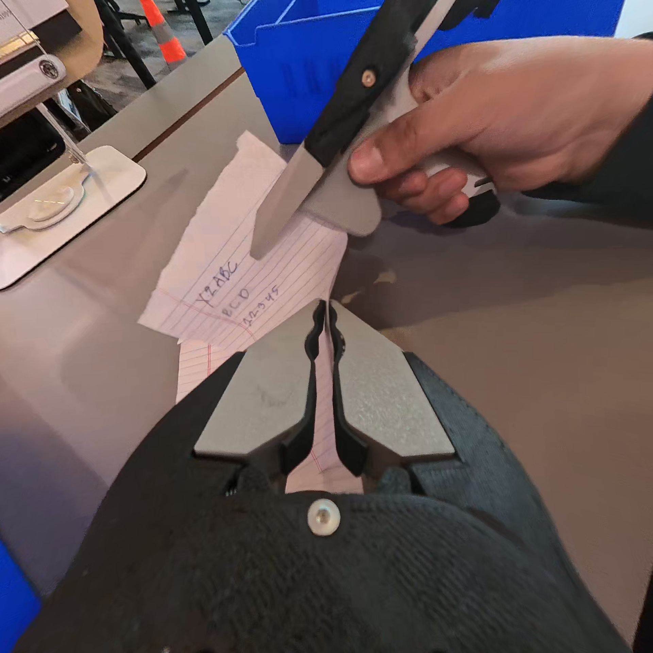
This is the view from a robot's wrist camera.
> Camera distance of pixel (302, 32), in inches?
Around 8.7 in
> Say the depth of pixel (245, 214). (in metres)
Around 0.158 m
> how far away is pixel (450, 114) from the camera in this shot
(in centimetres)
Around 12.6 cm
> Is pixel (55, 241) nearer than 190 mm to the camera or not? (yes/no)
No
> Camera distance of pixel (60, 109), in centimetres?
Around 175.7 cm
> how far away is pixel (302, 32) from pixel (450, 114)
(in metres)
Around 0.184 m
